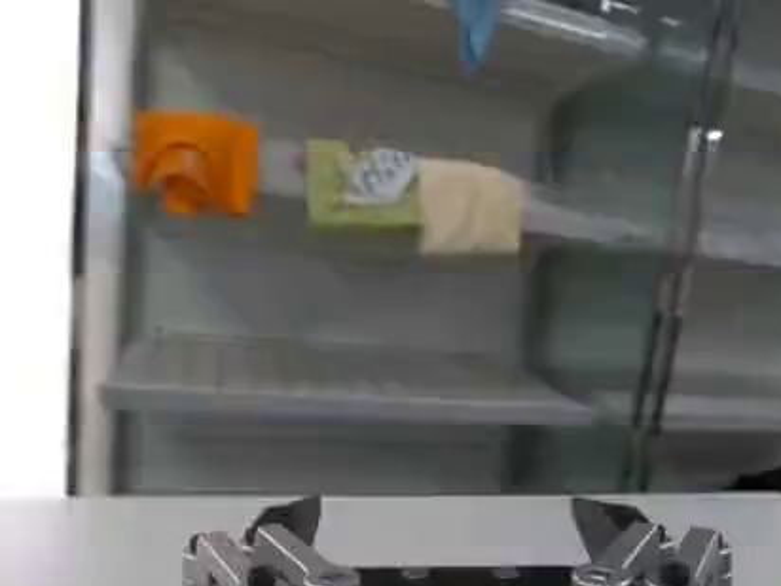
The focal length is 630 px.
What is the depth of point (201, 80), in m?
1.29
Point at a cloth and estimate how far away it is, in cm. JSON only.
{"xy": [196, 148], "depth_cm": 93.3}
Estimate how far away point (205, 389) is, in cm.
103.2
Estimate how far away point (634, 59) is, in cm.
117.2
